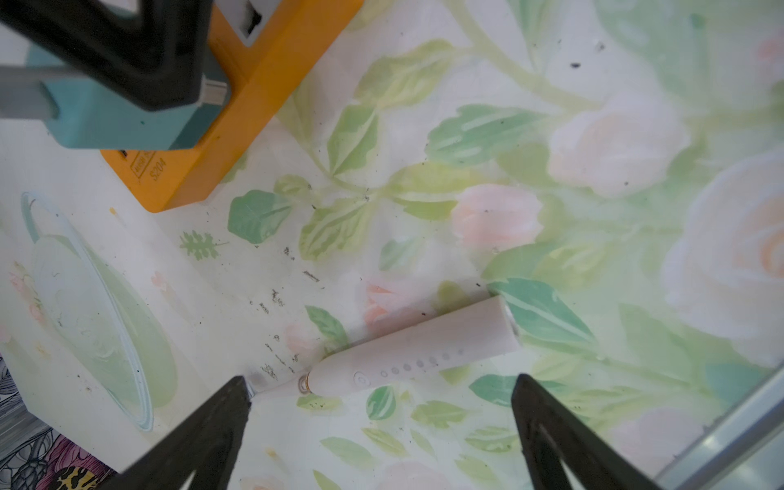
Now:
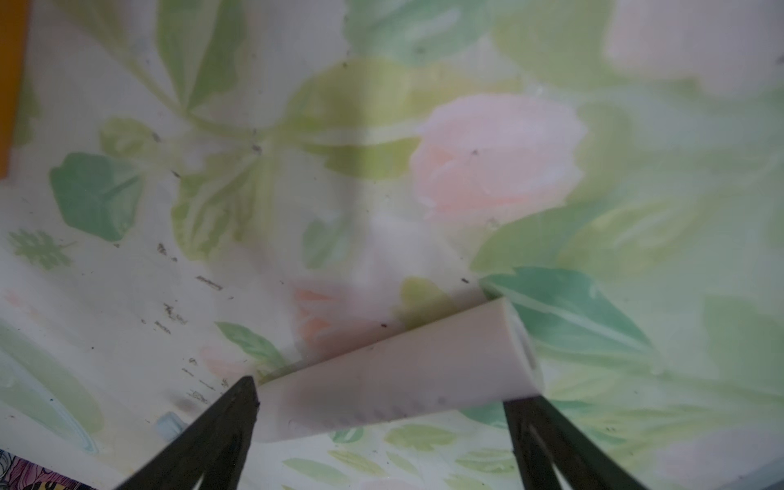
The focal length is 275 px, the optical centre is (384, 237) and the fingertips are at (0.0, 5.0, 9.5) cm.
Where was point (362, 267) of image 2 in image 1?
[415, 272]
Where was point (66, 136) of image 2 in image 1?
[255, 180]
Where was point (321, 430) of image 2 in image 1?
[377, 382]
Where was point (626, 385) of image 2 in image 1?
[583, 368]
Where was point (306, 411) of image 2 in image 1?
[369, 364]
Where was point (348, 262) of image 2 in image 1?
[407, 268]
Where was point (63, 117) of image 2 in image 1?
[257, 171]
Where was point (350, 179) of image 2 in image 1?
[416, 218]
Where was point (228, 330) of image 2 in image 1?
[312, 312]
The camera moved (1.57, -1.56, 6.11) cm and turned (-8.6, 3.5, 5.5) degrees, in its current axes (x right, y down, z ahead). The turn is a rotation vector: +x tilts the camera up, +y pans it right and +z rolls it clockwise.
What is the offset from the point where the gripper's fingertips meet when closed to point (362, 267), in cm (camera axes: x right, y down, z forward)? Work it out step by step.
In image 1: (415, 272)
Lens distortion: small
Corrected for the turn = (415, 272) rotated by (8.6, -3.5, -5.5) degrees = (399, 228)
Parallax in y = 228 − 267 = -39 px
Pixels from centre = 228 − 237 = -9 px
Depth = (focal length × move down − pixels from centre × move ahead) / parallax = (275 × (-1.56) − (-9) × 6.11) / (-39) = (-429 − (-54.99)) / (-39) = -374.01 / (-39) = 9.6 cm
Right of the camera = (x − centre x) × depth / focal length = (362 − 384) × 9.6 / 275 = -0.8 cm
Down from the camera = (y − centre y) × depth / focal length = (267 − 237) × 9.6 / 275 = 1.0 cm
Offset = (right, down, depth) − fingertips = (-0.8, 1.0, 9.6) − (0.0, 5.0, 9.5) = (-0.8, -4.0, 0.1) cm
Between the fingers? no
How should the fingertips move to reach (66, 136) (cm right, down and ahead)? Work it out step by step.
In image 1: (255, 180)
Lens distortion: small
Corrected for the turn = (255, 180) rotated by (8.6, -3.5, -5.5) degrees = (221, 147)
Parallax in x = 221 − 66 = 155 px
Pixels from centre = 221 − 384 = -163 px
Depth = (focal length × move right − pixels from centre × move ahead) / parallax = (275 × 1.57 − (-163) × 6.11) / 155 = (431.75 − (-995.93)) / 155 = 1427.68 / 155 = 9.2 cm
Right of the camera ≈ -10.7 cm
Down from the camera ≈ -3.2 cm
Offset = (right, down, depth) − fingertips = (-10.7, -3.2, 9.2) − (0.0, 5.0, 9.5) = (-10.7, -8.2, -0.3) cm
Between the fingers? no
